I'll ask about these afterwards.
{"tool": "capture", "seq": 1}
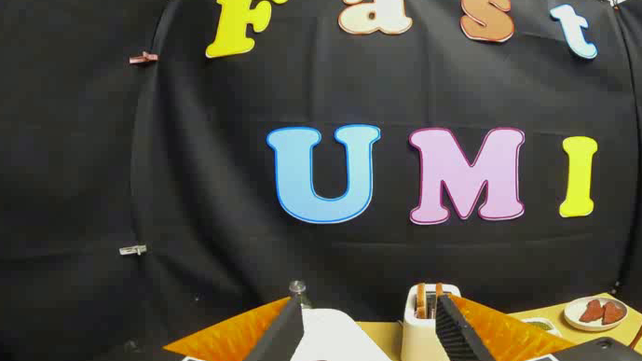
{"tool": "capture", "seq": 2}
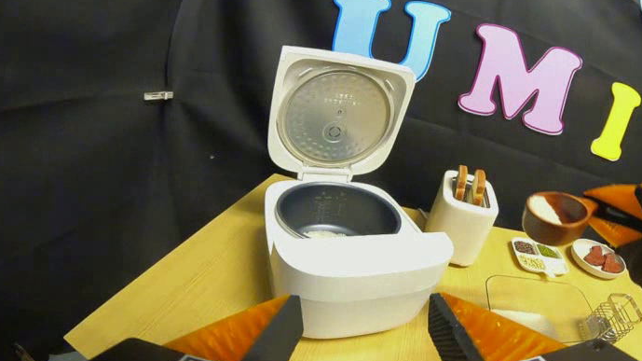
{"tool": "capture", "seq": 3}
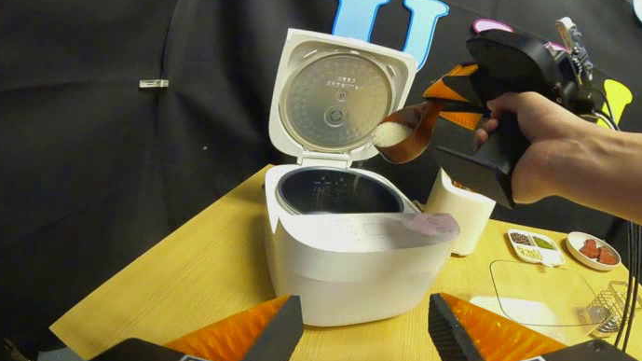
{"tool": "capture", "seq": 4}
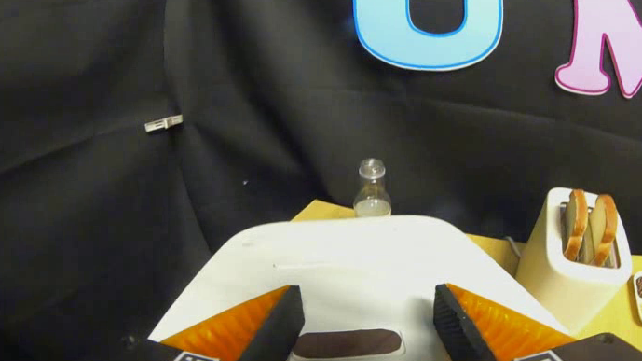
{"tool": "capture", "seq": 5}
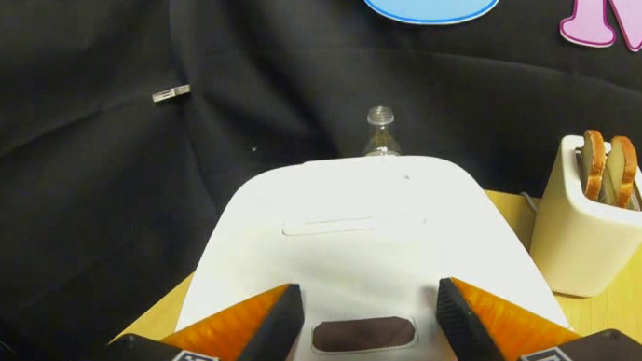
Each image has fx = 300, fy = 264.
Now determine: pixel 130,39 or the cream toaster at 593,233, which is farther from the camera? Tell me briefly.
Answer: Pixel 130,39 is the more distant one.
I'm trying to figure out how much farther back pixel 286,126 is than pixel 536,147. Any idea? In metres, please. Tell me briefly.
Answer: Around 0.234 meters, I think.
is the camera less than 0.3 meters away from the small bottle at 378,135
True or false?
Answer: false
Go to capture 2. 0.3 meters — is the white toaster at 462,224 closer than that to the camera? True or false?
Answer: false
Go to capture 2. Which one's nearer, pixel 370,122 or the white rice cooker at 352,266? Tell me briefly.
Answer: The white rice cooker at 352,266.
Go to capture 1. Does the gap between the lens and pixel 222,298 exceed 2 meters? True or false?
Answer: false
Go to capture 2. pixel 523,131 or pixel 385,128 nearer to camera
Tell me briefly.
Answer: It's pixel 385,128.
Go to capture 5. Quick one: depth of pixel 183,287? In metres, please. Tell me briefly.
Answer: 0.396 meters.
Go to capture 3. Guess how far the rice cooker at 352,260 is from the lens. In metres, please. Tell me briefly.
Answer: The camera is 0.287 meters from the rice cooker at 352,260.
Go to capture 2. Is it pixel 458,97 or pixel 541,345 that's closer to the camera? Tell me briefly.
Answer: That would be pixel 541,345.
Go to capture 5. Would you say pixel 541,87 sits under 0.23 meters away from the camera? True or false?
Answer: false
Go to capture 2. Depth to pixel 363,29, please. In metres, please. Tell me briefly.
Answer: It's about 0.710 meters away.
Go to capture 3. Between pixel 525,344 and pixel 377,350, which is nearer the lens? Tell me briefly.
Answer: Pixel 525,344 sits closer.
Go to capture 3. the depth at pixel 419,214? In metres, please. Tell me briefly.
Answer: That's 0.347 meters.
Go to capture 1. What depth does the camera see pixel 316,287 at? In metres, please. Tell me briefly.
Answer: It's 0.849 meters away.
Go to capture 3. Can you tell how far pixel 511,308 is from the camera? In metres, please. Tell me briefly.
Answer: Roughly 0.403 meters from the viewpoint.
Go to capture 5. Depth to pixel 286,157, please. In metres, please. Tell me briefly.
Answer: About 0.752 meters.
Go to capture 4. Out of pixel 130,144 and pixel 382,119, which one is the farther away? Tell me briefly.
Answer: Pixel 130,144 is further.
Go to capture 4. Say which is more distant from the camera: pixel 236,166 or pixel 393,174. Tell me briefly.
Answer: Pixel 236,166 is further away.
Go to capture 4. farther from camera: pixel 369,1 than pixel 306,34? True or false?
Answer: false
